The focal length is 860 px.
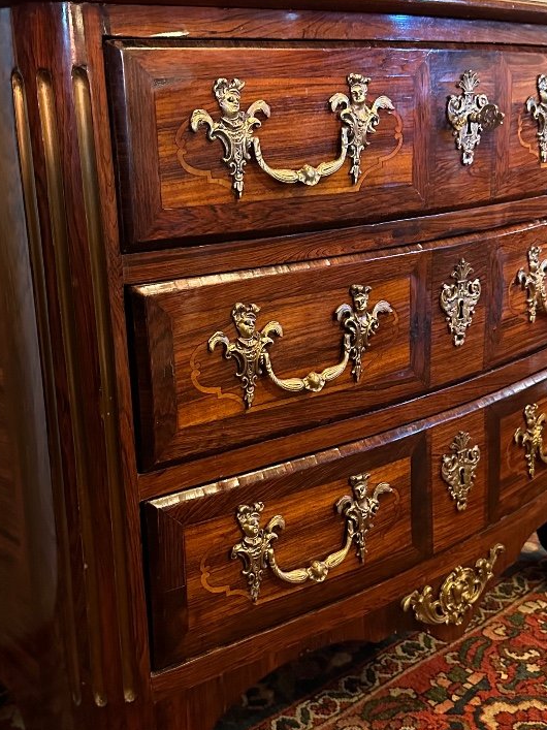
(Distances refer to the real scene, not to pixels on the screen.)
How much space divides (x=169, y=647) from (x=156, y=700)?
0.06 metres

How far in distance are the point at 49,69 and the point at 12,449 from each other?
39cm

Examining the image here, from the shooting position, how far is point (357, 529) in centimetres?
101

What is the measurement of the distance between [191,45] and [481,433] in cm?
64

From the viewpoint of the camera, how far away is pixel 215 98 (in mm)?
796

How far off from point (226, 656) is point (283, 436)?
9.6 inches

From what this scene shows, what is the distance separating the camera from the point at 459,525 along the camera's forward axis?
1161mm

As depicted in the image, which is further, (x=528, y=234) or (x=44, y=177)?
(x=528, y=234)

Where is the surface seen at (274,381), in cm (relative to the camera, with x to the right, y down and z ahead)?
(0, 2, 90)

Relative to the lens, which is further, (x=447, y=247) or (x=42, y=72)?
(x=447, y=247)

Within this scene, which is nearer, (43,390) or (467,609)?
(43,390)

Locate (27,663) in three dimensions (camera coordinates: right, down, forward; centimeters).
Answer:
(-28, 34, 98)

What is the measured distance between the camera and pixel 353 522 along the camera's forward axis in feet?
3.31

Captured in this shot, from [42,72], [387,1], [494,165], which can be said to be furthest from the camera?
[494,165]

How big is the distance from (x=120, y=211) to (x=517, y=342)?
65 cm

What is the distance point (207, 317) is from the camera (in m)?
0.84

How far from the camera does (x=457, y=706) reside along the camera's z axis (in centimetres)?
124

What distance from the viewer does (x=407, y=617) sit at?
1132 mm

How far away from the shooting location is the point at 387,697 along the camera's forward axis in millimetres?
1263

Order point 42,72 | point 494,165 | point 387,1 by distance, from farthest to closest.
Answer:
point 494,165 → point 387,1 → point 42,72

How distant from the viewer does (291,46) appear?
0.84 m

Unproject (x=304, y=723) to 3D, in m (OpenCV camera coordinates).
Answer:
(0.04, 0.49, 1.21)

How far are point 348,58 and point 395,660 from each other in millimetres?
904
